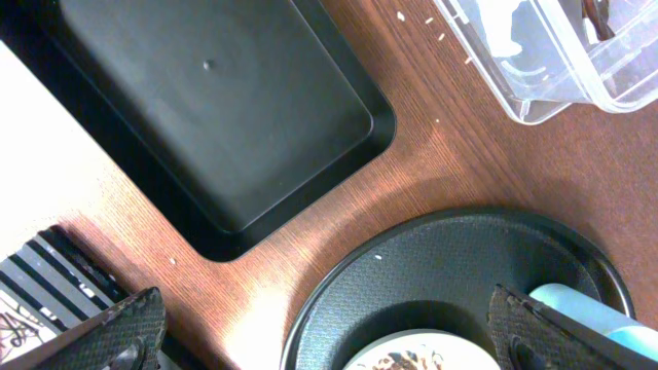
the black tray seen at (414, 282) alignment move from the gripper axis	8.3 cm to the right / 15.6 cm down.
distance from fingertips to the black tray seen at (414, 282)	25.4 cm.
